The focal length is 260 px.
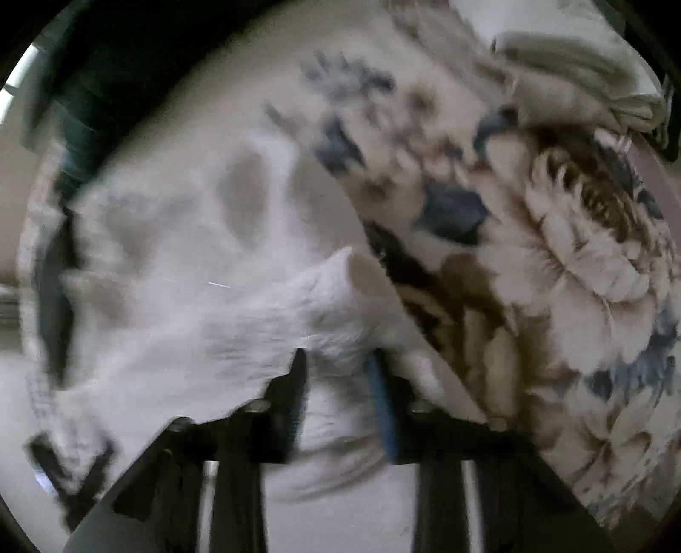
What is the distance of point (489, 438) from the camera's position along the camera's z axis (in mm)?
57

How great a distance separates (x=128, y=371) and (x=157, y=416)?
0.056m

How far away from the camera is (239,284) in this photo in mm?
175

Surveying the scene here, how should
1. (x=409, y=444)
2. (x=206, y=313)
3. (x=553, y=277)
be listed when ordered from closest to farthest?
(x=409, y=444) → (x=553, y=277) → (x=206, y=313)

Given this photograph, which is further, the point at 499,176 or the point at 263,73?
the point at 263,73

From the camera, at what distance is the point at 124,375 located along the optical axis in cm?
19.7

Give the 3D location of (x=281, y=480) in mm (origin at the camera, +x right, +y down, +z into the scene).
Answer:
(-40, 142, 155)

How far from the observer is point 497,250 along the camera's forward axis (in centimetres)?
14.4

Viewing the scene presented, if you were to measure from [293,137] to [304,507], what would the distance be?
0.289 metres

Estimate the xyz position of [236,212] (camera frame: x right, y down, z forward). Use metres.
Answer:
(-0.075, -0.059, 0.183)

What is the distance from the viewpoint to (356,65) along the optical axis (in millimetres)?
171

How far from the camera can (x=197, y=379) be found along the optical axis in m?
0.178

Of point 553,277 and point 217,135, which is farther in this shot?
point 217,135

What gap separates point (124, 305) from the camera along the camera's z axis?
20.4cm

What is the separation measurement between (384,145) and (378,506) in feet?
0.861

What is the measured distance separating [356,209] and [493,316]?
0.369 ft

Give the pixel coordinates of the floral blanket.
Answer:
[575,277]

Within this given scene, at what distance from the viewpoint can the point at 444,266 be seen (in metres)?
0.154
